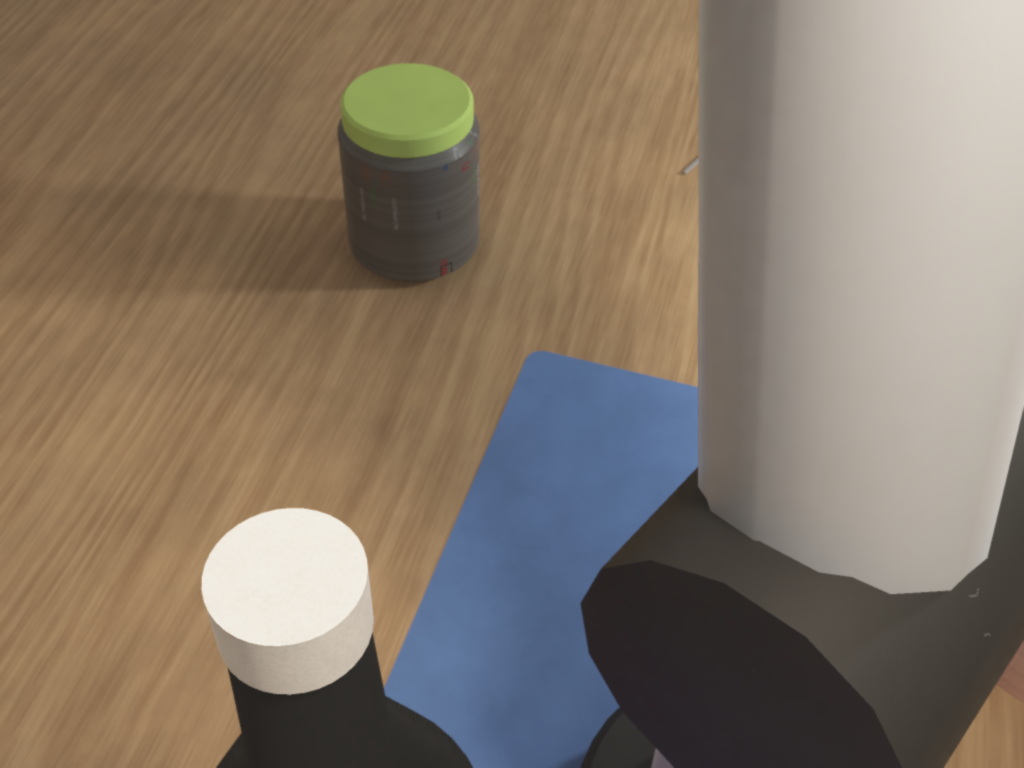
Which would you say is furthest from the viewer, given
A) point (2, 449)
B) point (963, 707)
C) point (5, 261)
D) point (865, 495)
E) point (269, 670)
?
point (5, 261)

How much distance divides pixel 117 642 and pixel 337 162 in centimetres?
36.8

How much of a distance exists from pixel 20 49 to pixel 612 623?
74.1 cm

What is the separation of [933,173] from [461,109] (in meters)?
0.47

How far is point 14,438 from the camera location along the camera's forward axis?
63.5cm

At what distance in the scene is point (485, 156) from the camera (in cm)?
80.9

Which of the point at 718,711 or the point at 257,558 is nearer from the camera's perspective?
the point at 257,558

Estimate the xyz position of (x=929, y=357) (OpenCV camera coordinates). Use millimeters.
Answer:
(84, -5, 244)

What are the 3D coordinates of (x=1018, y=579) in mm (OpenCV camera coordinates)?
(133, 51, 319)

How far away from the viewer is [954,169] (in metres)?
0.22

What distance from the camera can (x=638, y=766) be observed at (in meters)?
0.48

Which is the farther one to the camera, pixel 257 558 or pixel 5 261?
pixel 5 261

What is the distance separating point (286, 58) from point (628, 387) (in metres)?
0.40

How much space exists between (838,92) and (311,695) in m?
0.14

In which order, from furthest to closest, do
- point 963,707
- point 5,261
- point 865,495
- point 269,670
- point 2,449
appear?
1. point 5,261
2. point 2,449
3. point 963,707
4. point 865,495
5. point 269,670

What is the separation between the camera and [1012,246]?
9.12 inches

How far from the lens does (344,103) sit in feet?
2.18

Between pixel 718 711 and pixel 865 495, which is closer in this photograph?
pixel 865 495

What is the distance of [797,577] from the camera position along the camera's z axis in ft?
0.95

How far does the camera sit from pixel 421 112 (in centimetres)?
66.1

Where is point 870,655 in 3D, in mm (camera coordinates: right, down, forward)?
(84, 63, 284)

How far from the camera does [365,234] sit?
701 millimetres

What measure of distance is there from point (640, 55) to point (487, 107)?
132 mm
